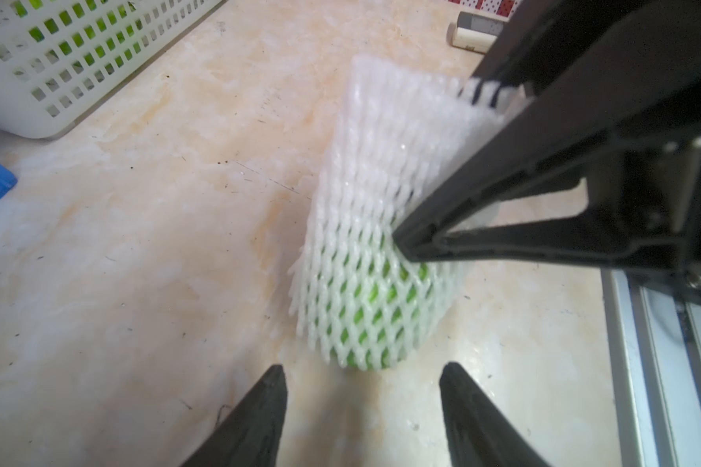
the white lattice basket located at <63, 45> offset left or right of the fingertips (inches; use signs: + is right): -8.0
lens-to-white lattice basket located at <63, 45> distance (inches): 7.1
